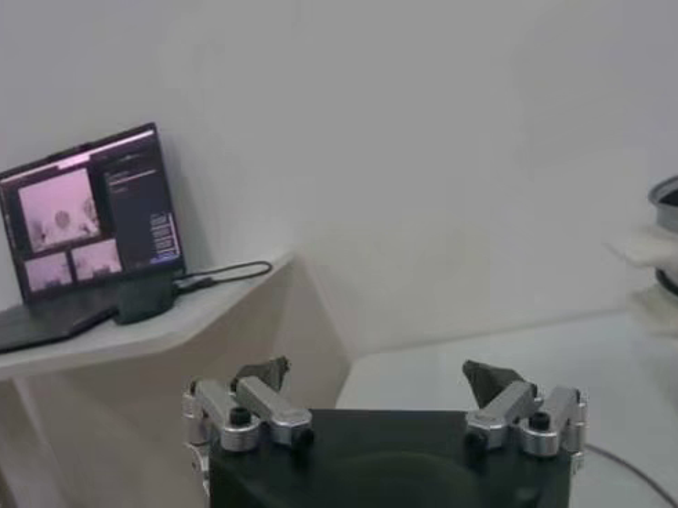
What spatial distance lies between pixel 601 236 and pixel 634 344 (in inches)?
6.47

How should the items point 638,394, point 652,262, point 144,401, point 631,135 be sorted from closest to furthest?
point 652,262
point 638,394
point 631,135
point 144,401

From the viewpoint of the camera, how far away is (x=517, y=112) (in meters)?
0.642

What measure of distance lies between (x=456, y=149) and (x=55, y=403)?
0.939 metres

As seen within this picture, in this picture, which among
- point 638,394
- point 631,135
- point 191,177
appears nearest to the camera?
point 638,394

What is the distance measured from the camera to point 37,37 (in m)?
0.791

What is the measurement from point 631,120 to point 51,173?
0.931m

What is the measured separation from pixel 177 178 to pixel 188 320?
0.389 meters

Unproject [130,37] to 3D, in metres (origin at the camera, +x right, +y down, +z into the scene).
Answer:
(-0.340, -0.352, 0.753)

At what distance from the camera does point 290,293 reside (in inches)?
30.80

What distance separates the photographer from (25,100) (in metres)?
0.821

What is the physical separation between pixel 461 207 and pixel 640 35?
0.326 metres

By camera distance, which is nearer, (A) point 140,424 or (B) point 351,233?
(B) point 351,233

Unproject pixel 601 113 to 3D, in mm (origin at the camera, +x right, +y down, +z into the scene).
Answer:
(368, -196, 617)

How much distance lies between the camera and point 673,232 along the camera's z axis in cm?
33.9

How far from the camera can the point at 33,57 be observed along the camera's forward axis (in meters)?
0.800

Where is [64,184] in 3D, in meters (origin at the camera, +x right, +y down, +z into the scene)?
(-0.476, -0.121, 0.805)

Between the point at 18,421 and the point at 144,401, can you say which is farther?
the point at 144,401

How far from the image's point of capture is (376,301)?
749mm

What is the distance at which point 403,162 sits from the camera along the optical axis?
69.3 cm

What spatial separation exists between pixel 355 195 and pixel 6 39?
66.6 centimetres

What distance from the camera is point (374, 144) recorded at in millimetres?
697
